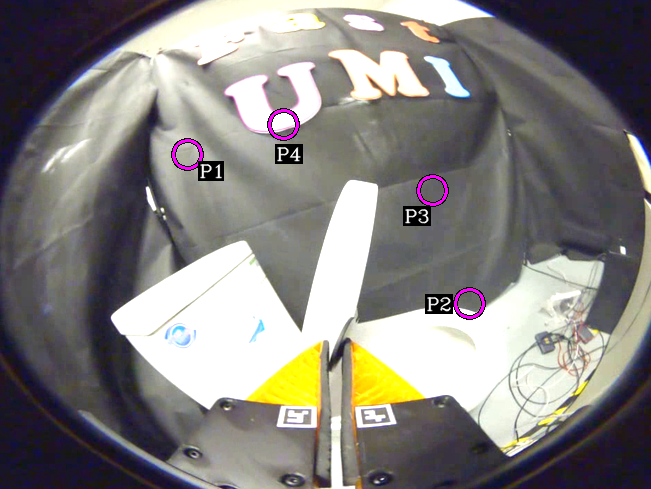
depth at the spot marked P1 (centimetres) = 60
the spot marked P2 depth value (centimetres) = 88
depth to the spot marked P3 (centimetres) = 74
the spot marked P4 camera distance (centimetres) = 63
